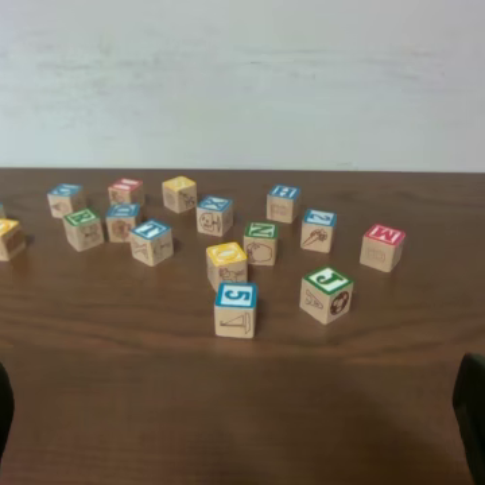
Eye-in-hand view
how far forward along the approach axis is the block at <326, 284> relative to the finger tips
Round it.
23 centimetres
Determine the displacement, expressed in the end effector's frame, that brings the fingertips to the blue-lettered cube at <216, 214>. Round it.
1 centimetre to the left / 9 centimetres down / 35 centimetres forward
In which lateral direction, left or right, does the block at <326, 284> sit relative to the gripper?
right
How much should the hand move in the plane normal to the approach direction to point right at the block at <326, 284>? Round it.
8 centimetres right / 10 centimetres down
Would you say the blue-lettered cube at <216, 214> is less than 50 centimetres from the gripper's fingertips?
yes
